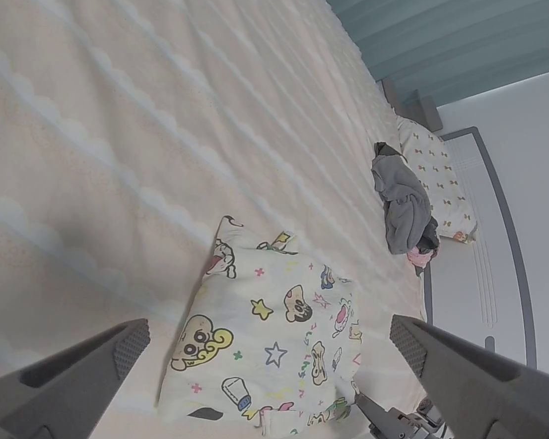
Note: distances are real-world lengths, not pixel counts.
Prompt: distance the spot at pixel 263,95 and the spot at pixel 446,326
Response: Straight line: 115.0 cm.

Prompt: Which one is less deep in the scene, the spot at pixel 169,26 or the spot at pixel 446,326?
Response: The spot at pixel 169,26 is nearer the lens.

Prompt: How far away does the spot at pixel 504,229 sit from the point where this was shot?
Response: It's 96.2 cm away.

Prompt: Which is nearer to us in this shot, the spot at pixel 263,95 or the spot at pixel 281,69?
Response: That's the spot at pixel 263,95.

Prompt: I want to know how far the spot at pixel 281,69 is from the spot at pixel 504,229.
Response: About 123.5 cm apart.

Prompt: So how far is the spot at pixel 169,26 from the spot at pixel 204,339?
Response: About 33.1 cm, straight-line.

Prompt: Find how much deeper the spot at pixel 470,176 is than the spot at pixel 204,339 in this image.
Response: The spot at pixel 470,176 is farther by 100.1 cm.

